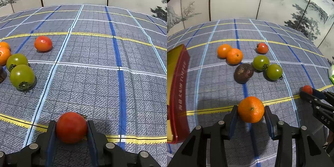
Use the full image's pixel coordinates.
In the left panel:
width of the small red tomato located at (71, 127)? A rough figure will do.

approx. 0.03 m

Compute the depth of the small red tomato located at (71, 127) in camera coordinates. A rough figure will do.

approx. 0.10 m

